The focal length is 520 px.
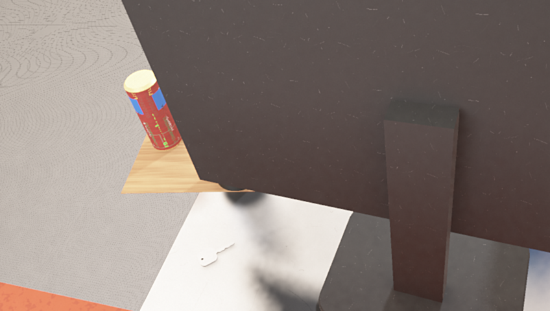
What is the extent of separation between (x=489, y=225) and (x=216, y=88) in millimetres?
297

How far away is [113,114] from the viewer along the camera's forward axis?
2350 millimetres

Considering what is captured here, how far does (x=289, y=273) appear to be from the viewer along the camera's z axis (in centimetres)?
66.7

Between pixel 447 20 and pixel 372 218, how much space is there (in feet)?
1.205

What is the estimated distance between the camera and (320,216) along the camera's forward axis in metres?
0.722

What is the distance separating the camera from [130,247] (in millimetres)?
1794

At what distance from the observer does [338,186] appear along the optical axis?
1.824 feet

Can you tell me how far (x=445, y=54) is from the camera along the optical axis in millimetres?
390

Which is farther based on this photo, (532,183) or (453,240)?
(453,240)

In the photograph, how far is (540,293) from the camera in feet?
1.929

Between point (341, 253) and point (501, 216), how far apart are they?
22.4 centimetres

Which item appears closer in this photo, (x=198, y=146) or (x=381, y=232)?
(x=198, y=146)

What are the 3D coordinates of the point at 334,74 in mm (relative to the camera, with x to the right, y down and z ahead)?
(51, -69, 446)

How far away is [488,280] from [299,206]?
262 mm

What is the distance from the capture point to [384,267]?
636mm

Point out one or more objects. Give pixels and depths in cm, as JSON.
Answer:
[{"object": "can", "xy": [152, 110], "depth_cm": 81.2}]

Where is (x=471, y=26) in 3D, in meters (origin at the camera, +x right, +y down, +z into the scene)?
(0.137, -0.090, 0.366)

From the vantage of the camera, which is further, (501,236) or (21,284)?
(21,284)
